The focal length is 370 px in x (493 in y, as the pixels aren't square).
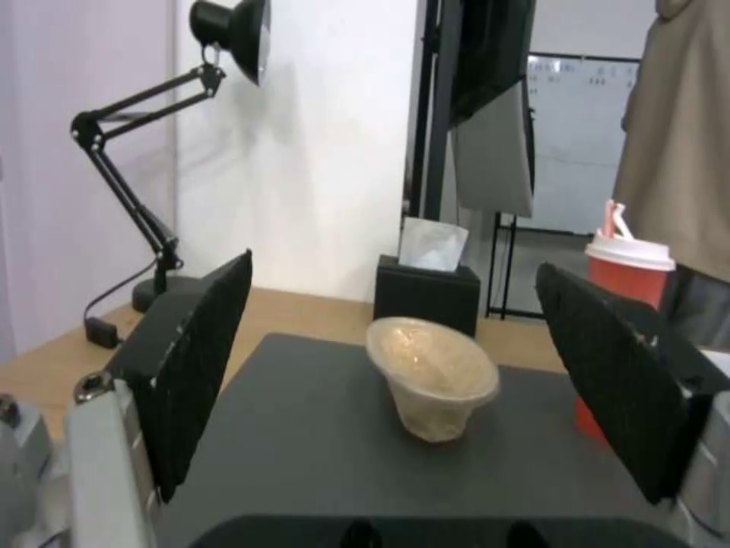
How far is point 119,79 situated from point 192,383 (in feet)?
3.09

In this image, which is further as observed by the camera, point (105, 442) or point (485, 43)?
point (485, 43)

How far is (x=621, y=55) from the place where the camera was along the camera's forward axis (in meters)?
2.39

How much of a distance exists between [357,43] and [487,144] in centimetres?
116.7

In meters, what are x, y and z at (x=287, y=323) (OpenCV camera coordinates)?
(-0.138, 0.064, 0.686)

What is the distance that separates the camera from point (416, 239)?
0.72 metres

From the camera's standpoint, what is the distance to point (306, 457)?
0.38m

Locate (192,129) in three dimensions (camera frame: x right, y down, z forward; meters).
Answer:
(-0.388, -0.255, 0.840)

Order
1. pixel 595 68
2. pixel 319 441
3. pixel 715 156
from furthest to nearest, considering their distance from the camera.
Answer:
pixel 595 68 > pixel 715 156 > pixel 319 441

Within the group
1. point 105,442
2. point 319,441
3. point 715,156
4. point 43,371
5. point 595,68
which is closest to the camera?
point 105,442

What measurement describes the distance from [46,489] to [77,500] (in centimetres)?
2.2

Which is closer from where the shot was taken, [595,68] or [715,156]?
[715,156]

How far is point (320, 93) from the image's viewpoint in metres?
0.81

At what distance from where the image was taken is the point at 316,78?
0.81m

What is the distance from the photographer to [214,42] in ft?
2.15

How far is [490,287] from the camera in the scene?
2.72 metres

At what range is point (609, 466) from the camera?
409 mm

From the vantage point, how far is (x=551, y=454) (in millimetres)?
421

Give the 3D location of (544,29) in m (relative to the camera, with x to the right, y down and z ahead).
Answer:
(1.221, -1.240, 2.418)

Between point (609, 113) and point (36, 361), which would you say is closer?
point (36, 361)

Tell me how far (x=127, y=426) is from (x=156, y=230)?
0.71 m

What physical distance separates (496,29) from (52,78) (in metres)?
0.98

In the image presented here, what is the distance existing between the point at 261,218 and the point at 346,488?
0.60 m
